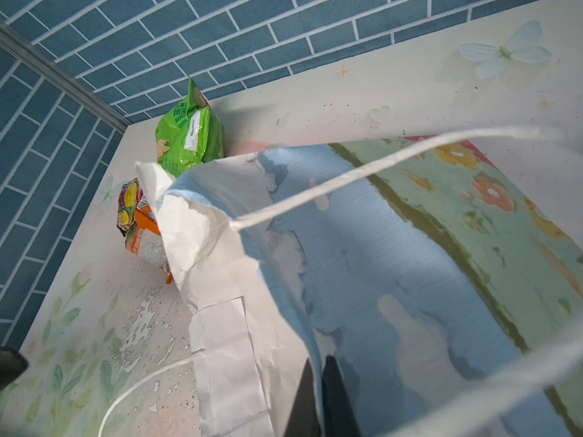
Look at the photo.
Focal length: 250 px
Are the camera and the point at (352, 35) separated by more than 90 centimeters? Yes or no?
no
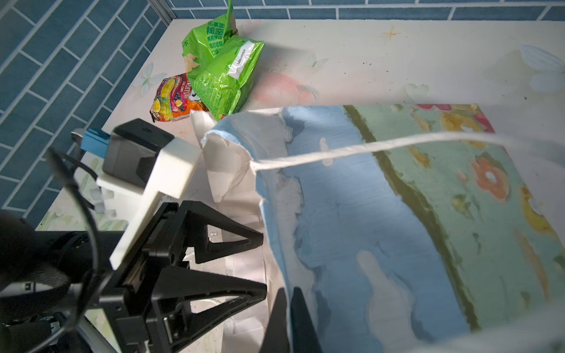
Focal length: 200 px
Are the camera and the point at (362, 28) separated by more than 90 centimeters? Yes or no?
no
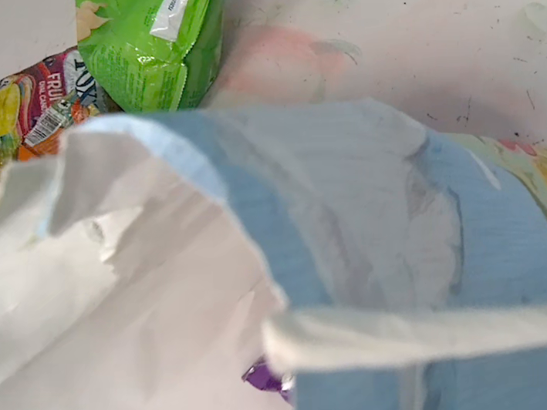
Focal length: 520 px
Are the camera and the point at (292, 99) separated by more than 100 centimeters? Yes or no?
no
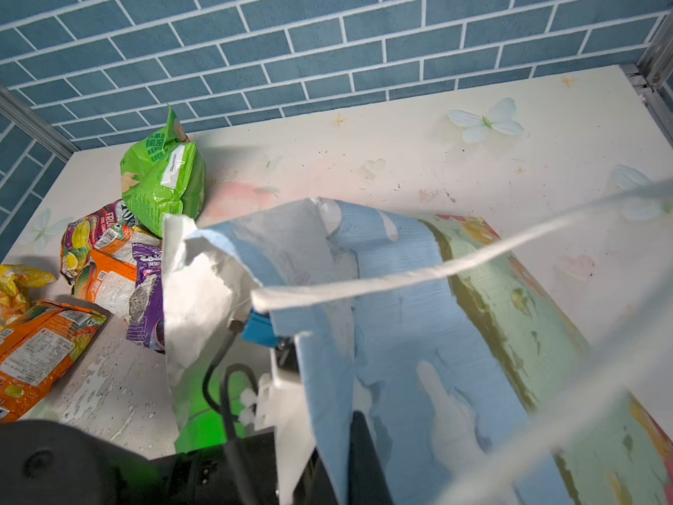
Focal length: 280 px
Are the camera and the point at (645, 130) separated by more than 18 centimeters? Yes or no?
yes
